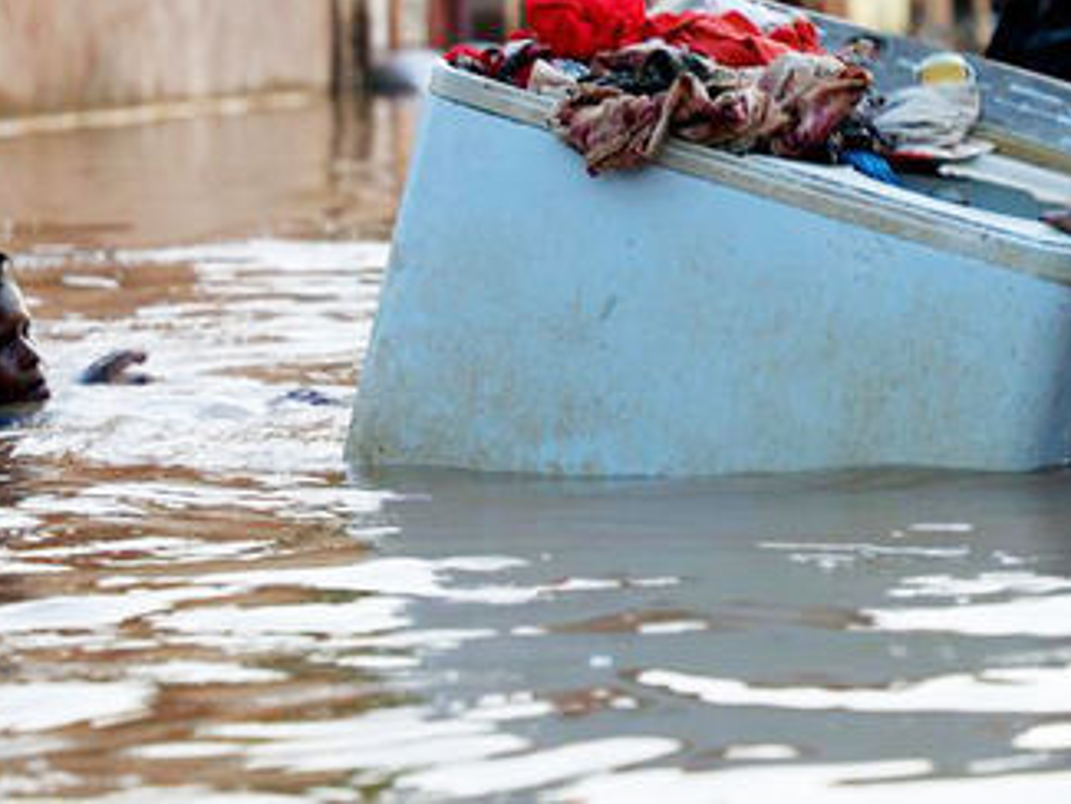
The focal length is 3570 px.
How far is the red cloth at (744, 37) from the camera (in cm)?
597.3
